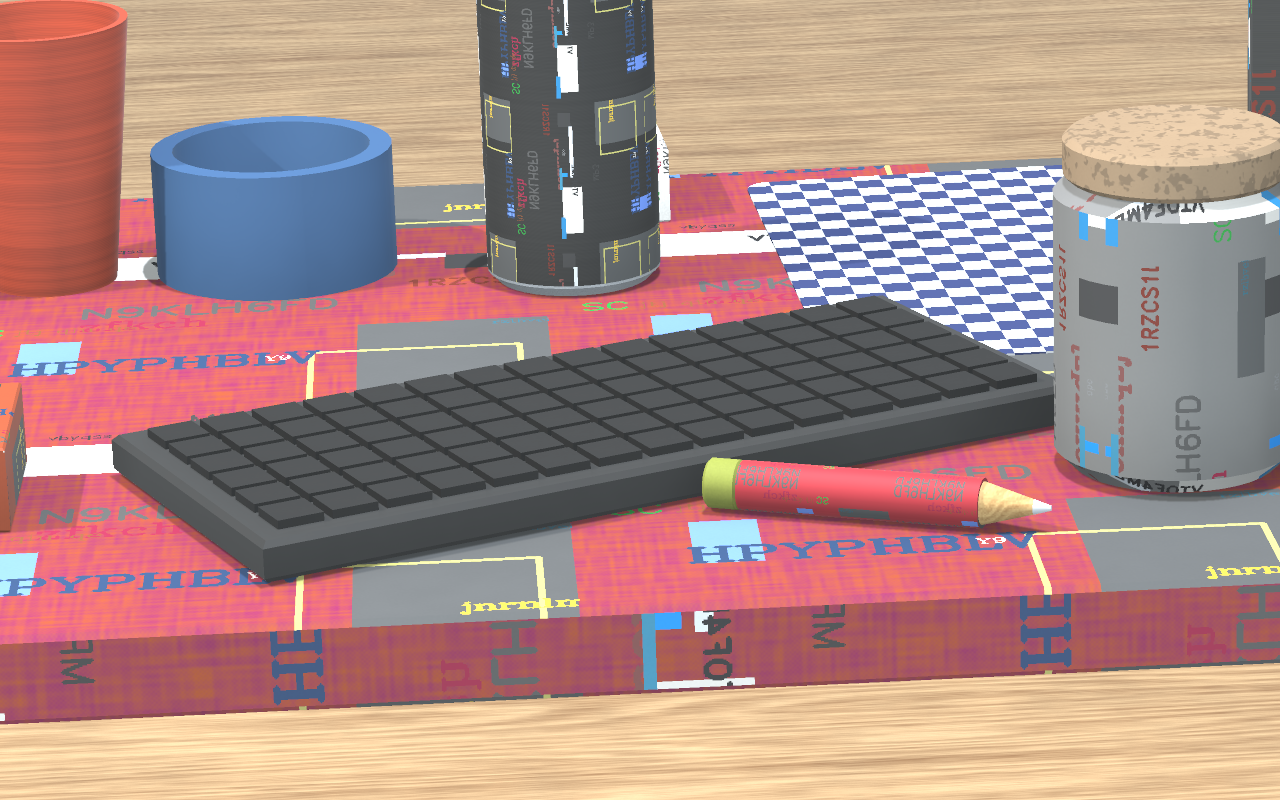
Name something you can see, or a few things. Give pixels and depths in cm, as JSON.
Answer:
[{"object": "marker", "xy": [861, 493], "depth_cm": 155.3}, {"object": "jar", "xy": [1168, 297], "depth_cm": 155.2}]

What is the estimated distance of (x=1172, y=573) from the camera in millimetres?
1505

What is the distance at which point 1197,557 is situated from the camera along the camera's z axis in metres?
1.518

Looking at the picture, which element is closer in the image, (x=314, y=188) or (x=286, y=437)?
(x=286, y=437)

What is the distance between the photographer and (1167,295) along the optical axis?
1.551m

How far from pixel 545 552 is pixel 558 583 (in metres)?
0.030

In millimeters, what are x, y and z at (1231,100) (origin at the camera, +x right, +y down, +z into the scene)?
(563, -285, 4586)

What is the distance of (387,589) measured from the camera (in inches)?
59.59

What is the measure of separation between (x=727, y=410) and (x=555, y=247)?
0.674 feet

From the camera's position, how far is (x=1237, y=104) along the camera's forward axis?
14.996 feet

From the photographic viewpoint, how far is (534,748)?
121.09 inches

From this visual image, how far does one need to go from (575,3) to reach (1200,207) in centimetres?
31.8

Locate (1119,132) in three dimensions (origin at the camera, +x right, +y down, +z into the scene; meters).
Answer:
(0.157, -0.087, 1.576)

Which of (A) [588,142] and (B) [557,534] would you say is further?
(A) [588,142]

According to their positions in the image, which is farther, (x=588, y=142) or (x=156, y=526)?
(x=588, y=142)

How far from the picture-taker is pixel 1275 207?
1.556 metres

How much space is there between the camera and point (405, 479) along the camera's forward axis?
156.0 cm

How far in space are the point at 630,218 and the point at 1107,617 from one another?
37.0 centimetres
